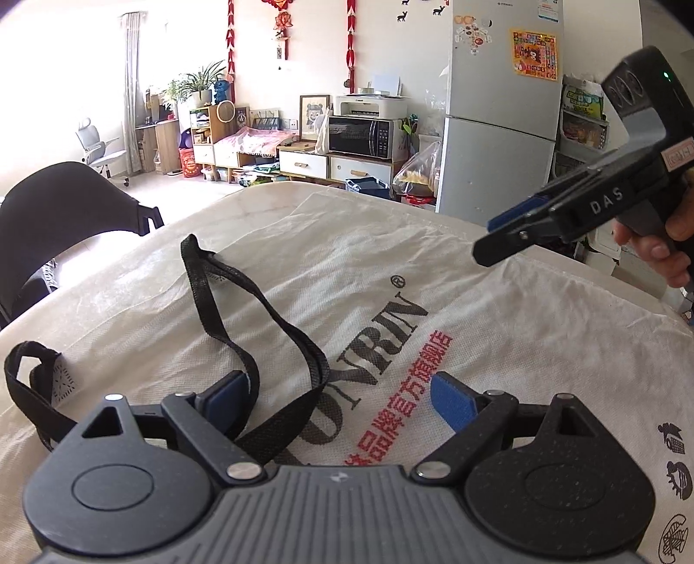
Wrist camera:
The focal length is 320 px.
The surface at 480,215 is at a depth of 57.7 in.
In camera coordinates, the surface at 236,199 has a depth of 14.6 in.
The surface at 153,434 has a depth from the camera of 3.3 in.
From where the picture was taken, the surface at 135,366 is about 6.3 in away.
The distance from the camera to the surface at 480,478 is 2.0 in.
